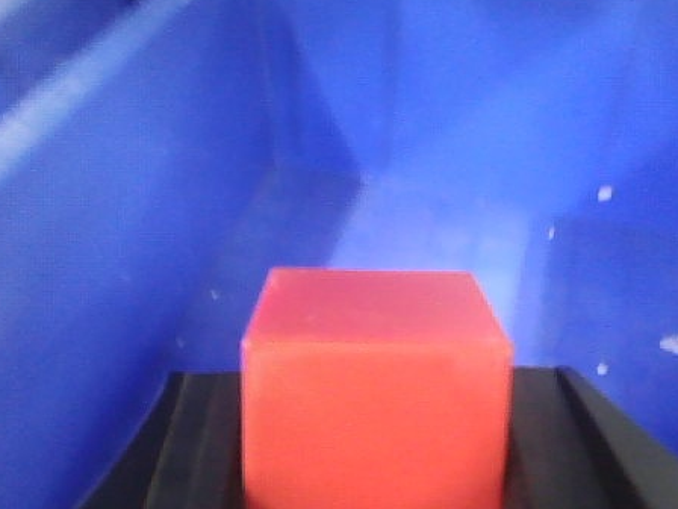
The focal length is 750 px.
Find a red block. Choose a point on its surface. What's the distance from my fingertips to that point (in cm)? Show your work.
Where the fingertips would meet: pixel (370, 406), depth ≈ 12.0 cm
Red block: pixel (377, 371), depth ≈ 9.6 cm
Ahead = object depth - fingertip depth = 9.6 - 12.0 = -2.4 cm
Right of the fingertips ≈ 0.1 cm
Down from the fingertips ≈ -1.0 cm
Total distance = √(ahead² + right² + down²) = √((-2.4)² + 0.1² + (-1.0)²) = 2.6 cm
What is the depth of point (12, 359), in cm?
29.3
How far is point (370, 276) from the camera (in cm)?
12.0
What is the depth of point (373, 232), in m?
0.490
